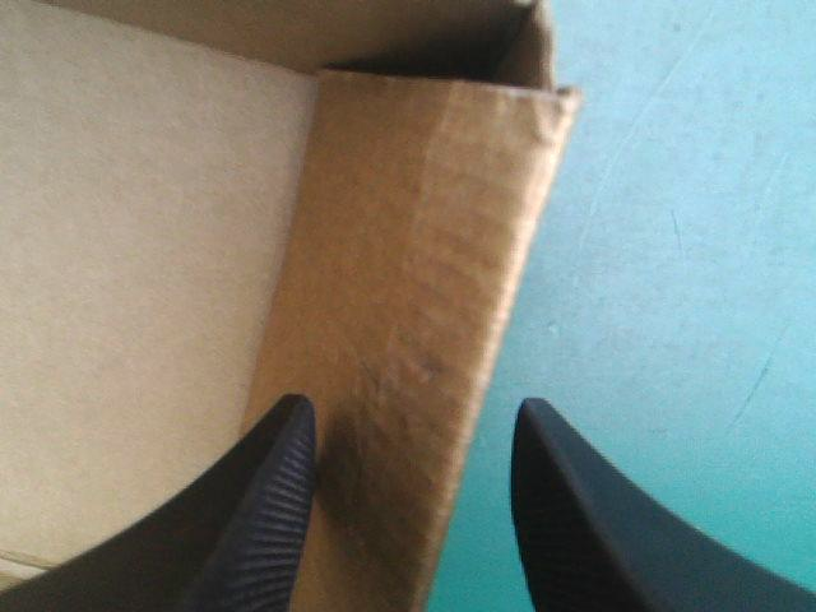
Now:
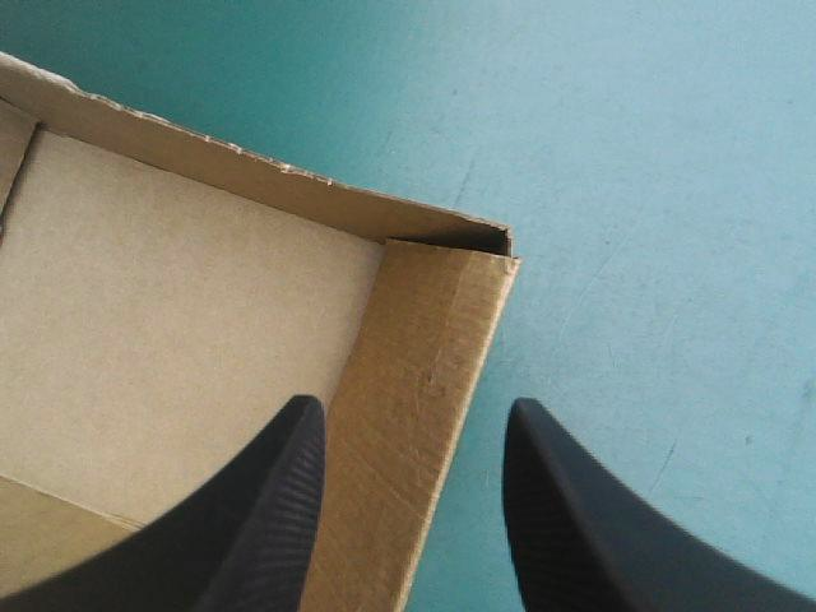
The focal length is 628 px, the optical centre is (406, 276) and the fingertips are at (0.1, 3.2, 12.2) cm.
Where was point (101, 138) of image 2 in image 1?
out of view
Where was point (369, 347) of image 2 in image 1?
[296, 281]
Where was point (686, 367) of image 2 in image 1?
[797, 240]
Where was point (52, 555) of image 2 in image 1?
out of view
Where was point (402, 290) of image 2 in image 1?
[335, 174]
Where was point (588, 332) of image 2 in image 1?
[640, 194]
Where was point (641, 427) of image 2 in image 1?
[721, 339]
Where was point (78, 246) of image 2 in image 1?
out of view
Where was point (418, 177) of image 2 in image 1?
out of view
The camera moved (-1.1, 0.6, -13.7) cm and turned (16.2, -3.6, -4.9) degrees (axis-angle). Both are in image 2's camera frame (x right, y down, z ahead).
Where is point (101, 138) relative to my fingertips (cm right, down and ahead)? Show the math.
In image 1: out of view, so can't triangulate
Depth: about 29.8 cm
Right of the camera: about -14.3 cm
Down from the camera: about -6.5 cm
From the fingertips = (right, down, depth) - fingertips = (-14.3, -6.5, 29.8) - (0.1, 3.2, 12.2) = (-14.4, -9.7, 17.6) cm
Between the fingers? no
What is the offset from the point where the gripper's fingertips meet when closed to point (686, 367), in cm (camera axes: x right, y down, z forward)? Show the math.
In image 1: (797, 240)
Lens distortion: small
With the camera's turn undone = (797, 240) rotated by (-16.2, 3.6, 4.9) degrees = (862, 461)
Parallax in x = 862 - 686 = 176 px
Pixels from centre = 862 - 406 = 456 px
Depth = (focal length * move right - pixels from centre * move ahead) / parallax = (628 * (-1.1) - 456 * (-13.7)) / 176 = (-690.8 - (-6247.2)) / 176 = 5556.4 / 176 = 31.6 cm
Right of the camera: about 13.9 cm
Down from the camera: about 4.6 cm
From the fingertips = (right, down, depth) - fingertips = (13.9, 4.6, 31.6) - (0.1, 3.2, 12.2) = (13.8, 1.4, 19.4) cm
Between the fingers? no
